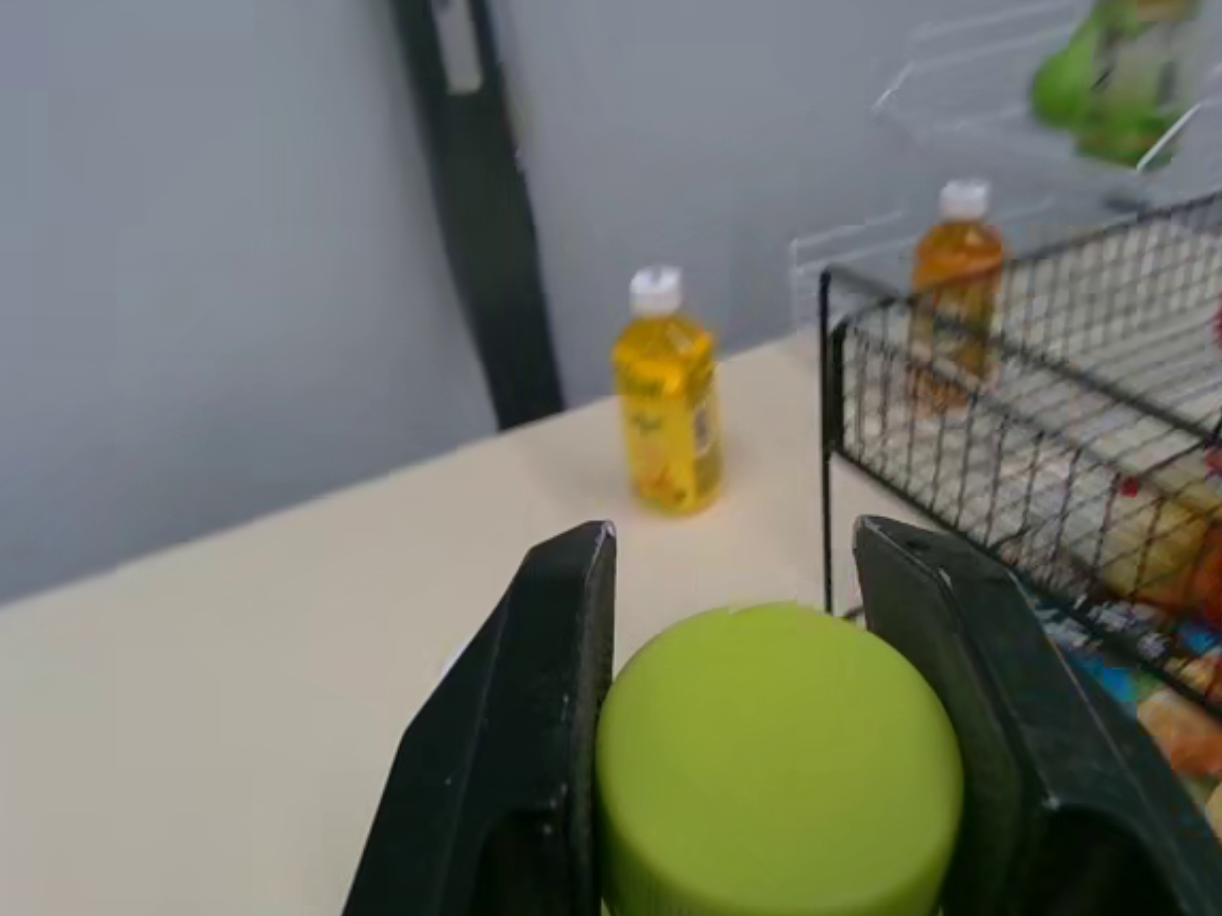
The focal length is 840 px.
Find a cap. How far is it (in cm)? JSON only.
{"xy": [778, 793], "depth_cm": 6.5}
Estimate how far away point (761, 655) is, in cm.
7.6
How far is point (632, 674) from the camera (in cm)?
7.5
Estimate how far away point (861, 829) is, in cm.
6.3
